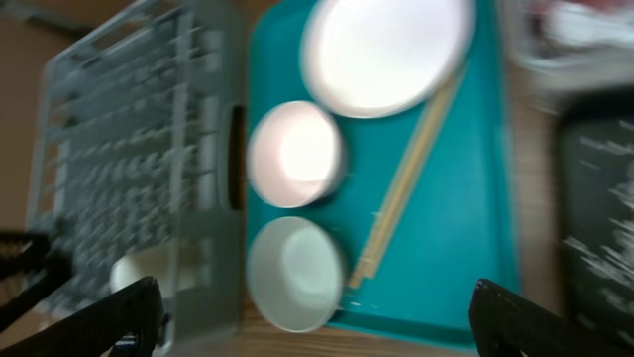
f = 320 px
How far is the teal tray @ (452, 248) from the end effector fingertips?
A: 0.499 m B: 0.352 m C: 0.175 m D: 0.248 m
=> D
